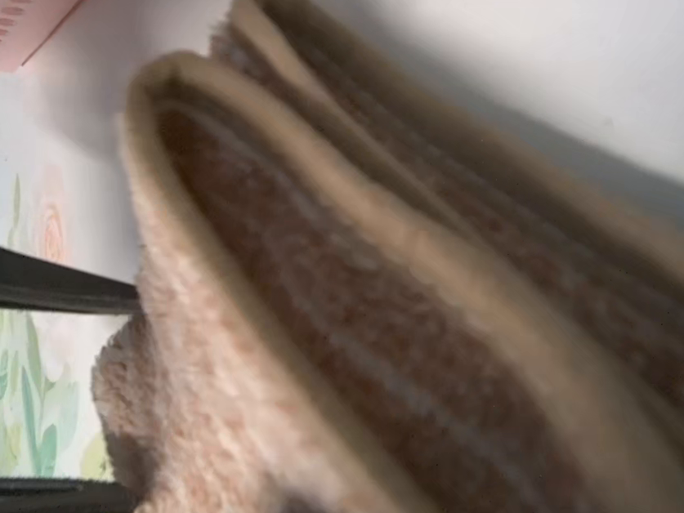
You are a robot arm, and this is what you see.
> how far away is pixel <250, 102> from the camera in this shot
~8.6 centimeters.
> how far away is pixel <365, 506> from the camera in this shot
~7.2 centimeters.
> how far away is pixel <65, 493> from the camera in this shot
~11.7 centimeters.
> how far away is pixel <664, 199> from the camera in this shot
~6.7 centimeters.
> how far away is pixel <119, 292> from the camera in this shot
~12.3 centimeters.
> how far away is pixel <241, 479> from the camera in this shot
~9.0 centimeters.
